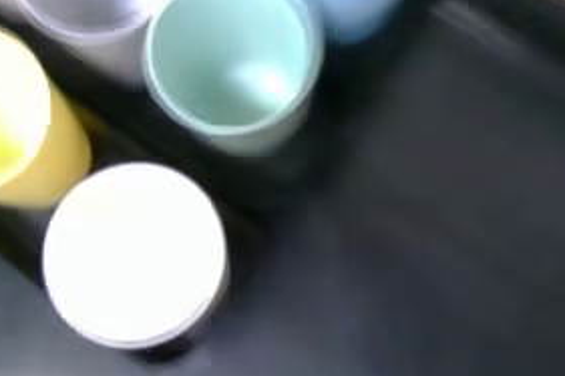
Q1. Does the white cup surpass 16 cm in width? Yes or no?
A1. no

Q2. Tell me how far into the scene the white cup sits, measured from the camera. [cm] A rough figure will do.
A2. approximately 30 cm

